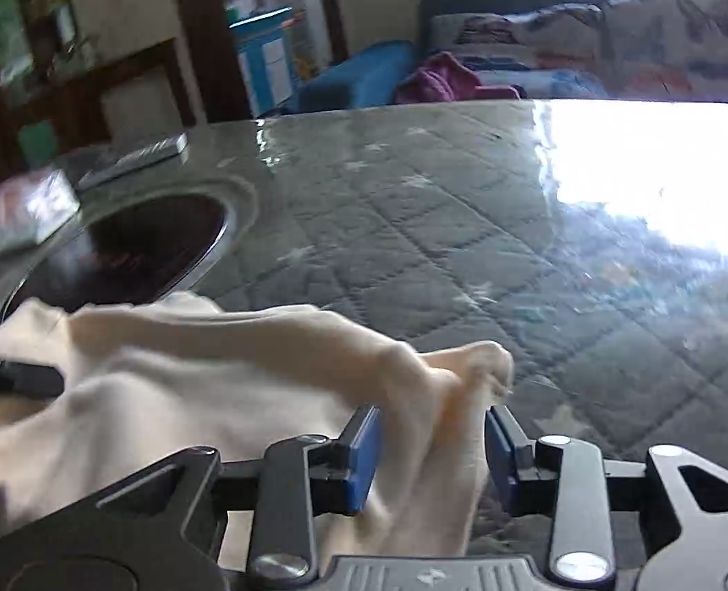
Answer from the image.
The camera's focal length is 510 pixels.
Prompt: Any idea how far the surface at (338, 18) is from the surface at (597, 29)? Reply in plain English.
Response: The Euclidean distance from the surface at (338, 18) to the surface at (597, 29) measures 41.5 inches.

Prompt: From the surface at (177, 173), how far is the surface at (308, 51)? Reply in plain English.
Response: Measured point to point, the surface at (177, 173) and the surface at (308, 51) are 152.8 inches apart.

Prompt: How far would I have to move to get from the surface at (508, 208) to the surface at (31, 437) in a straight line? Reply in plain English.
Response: As the crow flies, the surface at (508, 208) to the surface at (31, 437) is 12.2 inches.

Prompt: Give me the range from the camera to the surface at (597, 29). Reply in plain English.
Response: From the viewpoint of this photo, the surface at (597, 29) is 55.2 inches away.

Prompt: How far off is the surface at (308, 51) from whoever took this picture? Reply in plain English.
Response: The surface at (308, 51) lies at roughly 154.7 inches from the camera.

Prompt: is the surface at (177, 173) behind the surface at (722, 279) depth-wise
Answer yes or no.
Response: yes

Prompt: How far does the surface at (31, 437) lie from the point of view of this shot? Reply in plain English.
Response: Relative to the camera, the surface at (31, 437) sits at a depth of 7.9 inches.

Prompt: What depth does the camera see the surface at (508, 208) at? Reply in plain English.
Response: Seen from the camera, the surface at (508, 208) lies at a depth of 12.9 inches.

